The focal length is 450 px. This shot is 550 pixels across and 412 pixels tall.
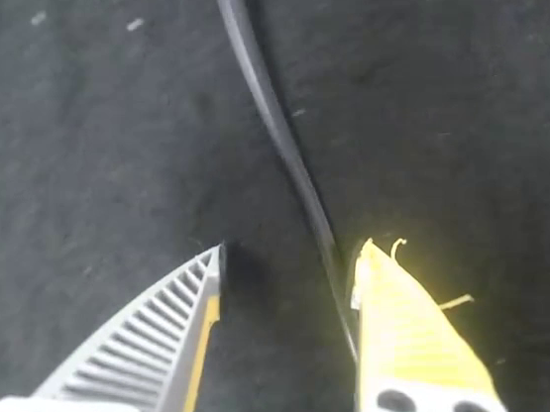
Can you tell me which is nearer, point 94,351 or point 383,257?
point 94,351

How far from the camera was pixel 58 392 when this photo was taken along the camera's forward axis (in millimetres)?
77

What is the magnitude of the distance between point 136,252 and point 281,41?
6.9cm

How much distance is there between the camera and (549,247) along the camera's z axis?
13.0cm

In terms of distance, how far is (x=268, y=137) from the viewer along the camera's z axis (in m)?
0.121

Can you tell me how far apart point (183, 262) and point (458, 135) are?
0.083 metres

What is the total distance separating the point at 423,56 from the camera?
4.79 inches

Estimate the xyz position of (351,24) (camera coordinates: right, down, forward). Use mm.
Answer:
(20, -48, 120)

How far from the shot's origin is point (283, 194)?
12.4 cm

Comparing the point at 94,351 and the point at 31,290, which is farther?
the point at 31,290

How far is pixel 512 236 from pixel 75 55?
12.9 cm

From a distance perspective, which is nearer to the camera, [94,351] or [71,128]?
[94,351]

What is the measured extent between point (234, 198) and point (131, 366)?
0.052 meters

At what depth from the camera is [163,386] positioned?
3.17 inches

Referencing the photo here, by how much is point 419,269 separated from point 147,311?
0.075 m

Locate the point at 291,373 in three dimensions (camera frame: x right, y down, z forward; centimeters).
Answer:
(0.5, 4.8, 13.0)

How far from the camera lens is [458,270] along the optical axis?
5.09 inches

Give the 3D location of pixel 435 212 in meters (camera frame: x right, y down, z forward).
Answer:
(0.045, 0.002, 0.127)

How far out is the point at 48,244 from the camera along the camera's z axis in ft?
0.398

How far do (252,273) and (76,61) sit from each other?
2.86 inches

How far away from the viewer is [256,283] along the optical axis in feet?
0.415
